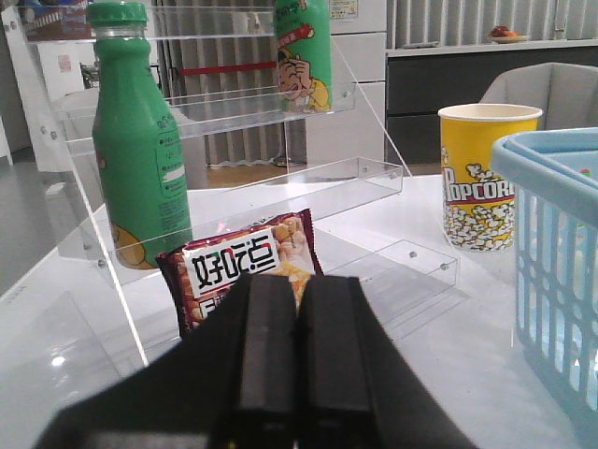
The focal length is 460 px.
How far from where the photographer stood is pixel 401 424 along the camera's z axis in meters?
0.07

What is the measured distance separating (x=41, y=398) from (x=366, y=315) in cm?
39.5

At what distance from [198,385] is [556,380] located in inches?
14.25

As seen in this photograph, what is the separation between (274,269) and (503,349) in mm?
219

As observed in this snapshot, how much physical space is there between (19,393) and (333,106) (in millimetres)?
428

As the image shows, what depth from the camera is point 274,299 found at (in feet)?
0.34

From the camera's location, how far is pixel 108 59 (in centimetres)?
33.3

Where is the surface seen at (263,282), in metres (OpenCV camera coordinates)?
(-0.009, 0.019, 0.113)

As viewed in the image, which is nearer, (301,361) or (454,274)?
(301,361)

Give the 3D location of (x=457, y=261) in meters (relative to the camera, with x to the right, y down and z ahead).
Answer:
(0.197, 0.072, 0.576)

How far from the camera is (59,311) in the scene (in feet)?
1.70

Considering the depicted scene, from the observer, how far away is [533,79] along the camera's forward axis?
166.7 cm

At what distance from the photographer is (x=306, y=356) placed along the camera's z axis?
0.270 feet

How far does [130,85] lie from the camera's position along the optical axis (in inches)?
13.29

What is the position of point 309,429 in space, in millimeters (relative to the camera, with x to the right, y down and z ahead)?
(2, 35, 71)

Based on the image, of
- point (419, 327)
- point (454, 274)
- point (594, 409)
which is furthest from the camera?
point (454, 274)

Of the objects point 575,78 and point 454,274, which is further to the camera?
point 575,78

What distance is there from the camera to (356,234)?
68.3cm

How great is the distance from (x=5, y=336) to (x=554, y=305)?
51.5 centimetres

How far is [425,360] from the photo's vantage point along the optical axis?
0.41 m

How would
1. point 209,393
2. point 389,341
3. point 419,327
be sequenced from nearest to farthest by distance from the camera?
point 209,393, point 389,341, point 419,327

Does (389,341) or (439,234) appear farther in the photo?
(439,234)

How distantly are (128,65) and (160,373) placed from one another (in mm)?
310
